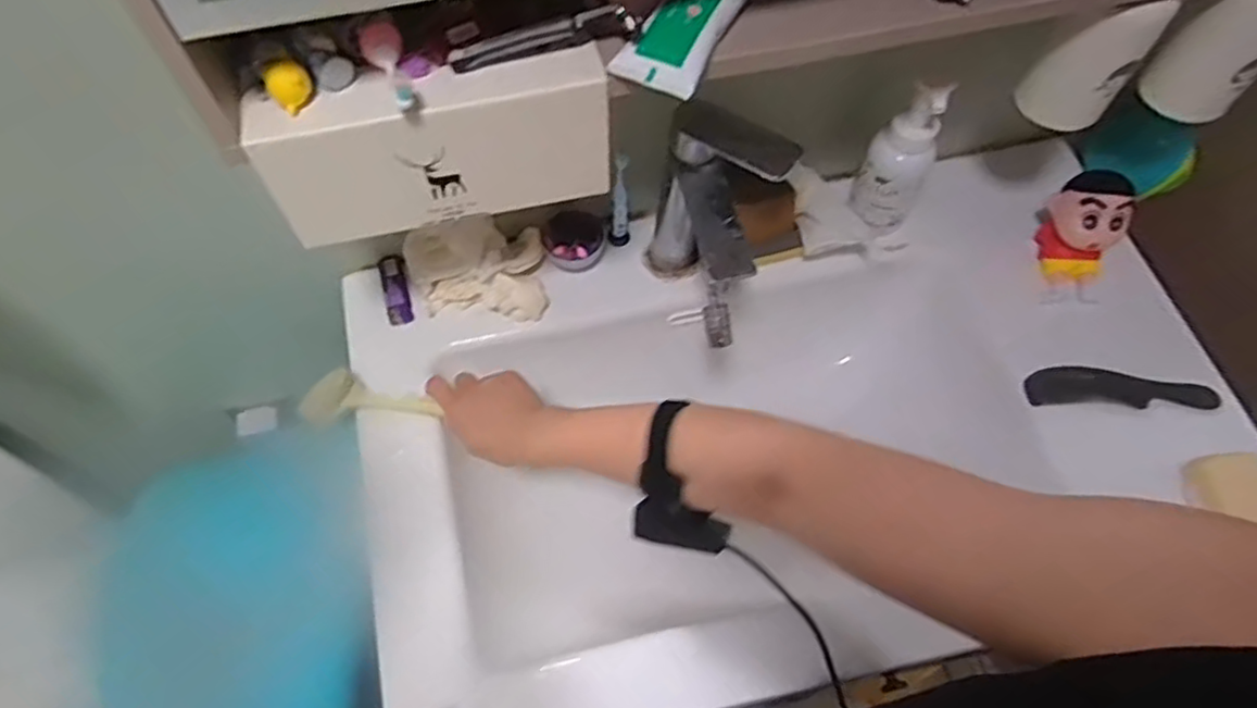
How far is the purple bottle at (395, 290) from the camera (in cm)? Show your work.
Opposite edges: (388, 255), (403, 325)
Real size: about 7.3 cm
Size in the image = sqrt((403 - 388)^2 + (325 - 255)^2) = 72 px
Focal length: about 710 px
Depth = focal length * real size / size in the image = 710 * 7.3 / 72 = 72.0 cm
